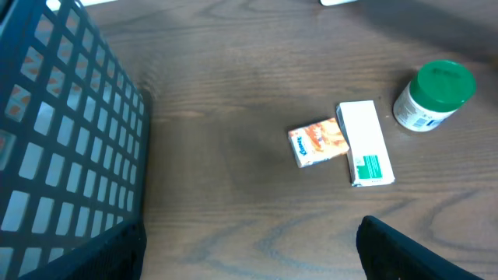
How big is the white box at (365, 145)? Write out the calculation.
True span: about 12.4 cm
Opposite edges: (355, 102), (374, 185)
Span in pixels = sqrt((374 - 355)^2 + (185 - 102)^2) = 85 px
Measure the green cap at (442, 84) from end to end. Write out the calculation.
True span: about 7.0 cm
Opposite edges: (422, 106), (462, 65)
Span in pixels = sqrt((462 - 422)^2 + (106 - 65)^2) = 57 px
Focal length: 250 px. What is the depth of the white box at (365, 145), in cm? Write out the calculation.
Depth = focal length * true span / span in pixels = 250 * 12.4 / 85 = 36.5 cm
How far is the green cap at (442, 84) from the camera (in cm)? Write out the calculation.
Depth = focal length * true span / span in pixels = 250 * 7.0 / 57 = 30.7 cm
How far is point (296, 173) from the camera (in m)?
0.374
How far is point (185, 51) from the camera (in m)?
0.497
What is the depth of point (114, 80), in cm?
31.6
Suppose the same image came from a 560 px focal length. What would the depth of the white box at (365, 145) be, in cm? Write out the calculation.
Depth = focal length * true span / span in pixels = 560 * 12.4 / 85 = 81.7 cm
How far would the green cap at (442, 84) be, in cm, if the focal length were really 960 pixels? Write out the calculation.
Depth = focal length * true span / span in pixels = 960 * 7.0 / 57 = 117.9 cm
